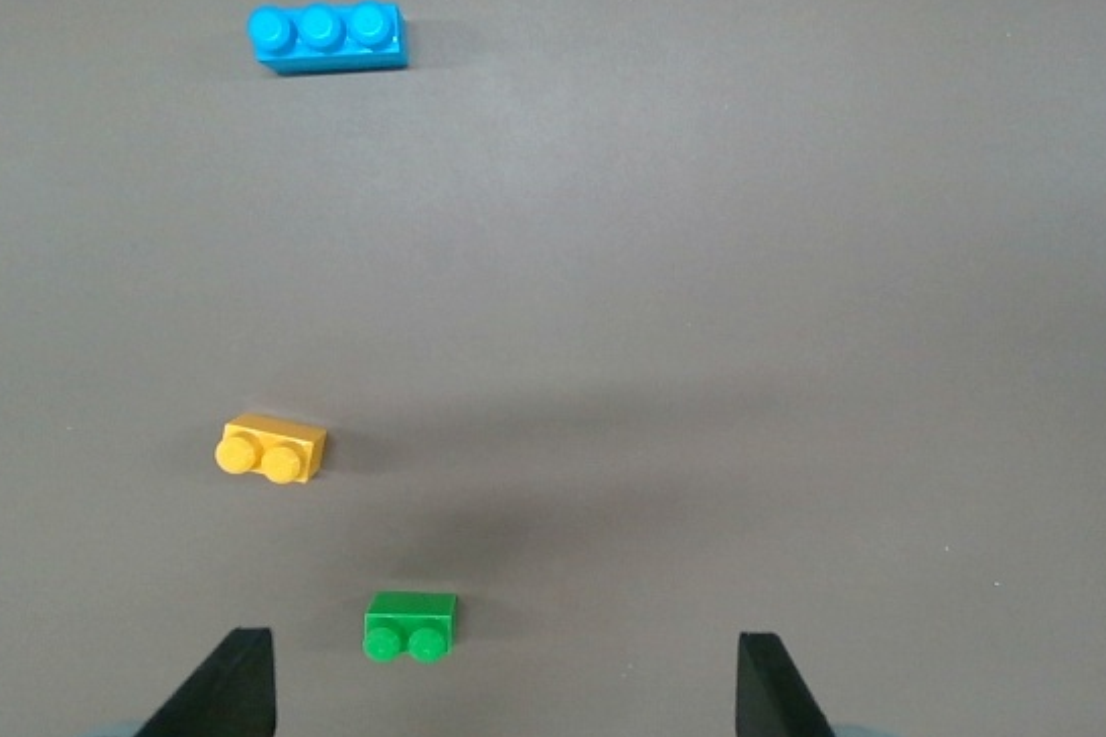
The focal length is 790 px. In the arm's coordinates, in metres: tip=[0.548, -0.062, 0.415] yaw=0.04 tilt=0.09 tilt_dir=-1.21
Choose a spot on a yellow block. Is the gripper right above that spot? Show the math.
Yellow block: at (274, 448)
Spot straight below the gripper: (529, 340)
Offset right in the picture ≈ -0.177 m
Offset up in the picture ≈ -0.063 m
Picture right, in the arm's axes = (cos(yaw), sin(yaw)) = (cos(0.04), sin(0.04)) = (0.999, 0.040)
Picture up, in the arm's axes = (-sin(yaw), cos(yaw)) = (-0.040, 0.999)
Move = offset right * picture right + offset up * picture up = -0.177 * (0.999, 0.040) + (-0.063) * (-0.040, 0.999) = (-0.174, -0.070) m
Goal = tip + move = (0.548, -0.062) + (-0.174, -0.070) = (0.374, -0.132) m
Length of the move = sqrt((-0.174)^2 + (-0.070)^2) = 0.188 m
Lined up (within 0.02 m)? 0.188 >= 0.02, so no
